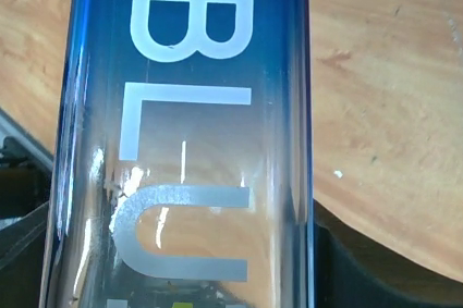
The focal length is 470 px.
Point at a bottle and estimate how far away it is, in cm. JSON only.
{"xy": [179, 305], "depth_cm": 9.6}
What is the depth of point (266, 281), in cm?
9.7
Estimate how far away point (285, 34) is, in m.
0.110
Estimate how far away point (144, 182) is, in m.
0.101
